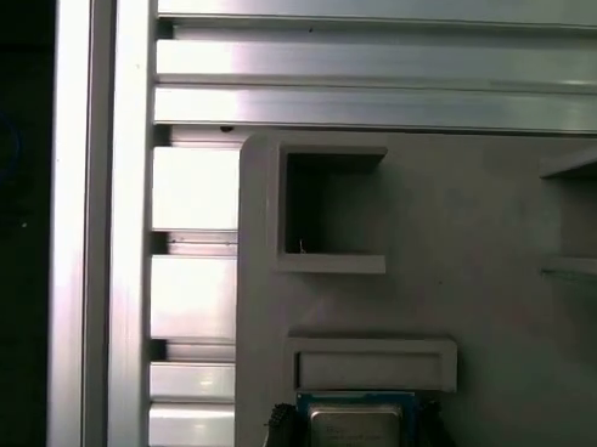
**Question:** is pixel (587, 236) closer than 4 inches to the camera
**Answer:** no

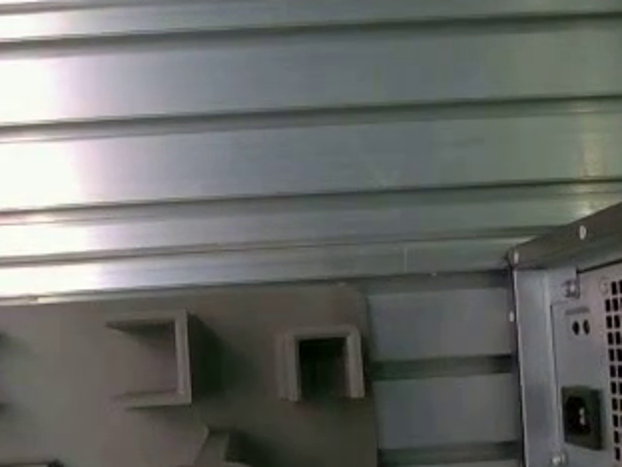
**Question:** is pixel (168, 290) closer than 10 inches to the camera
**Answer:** no

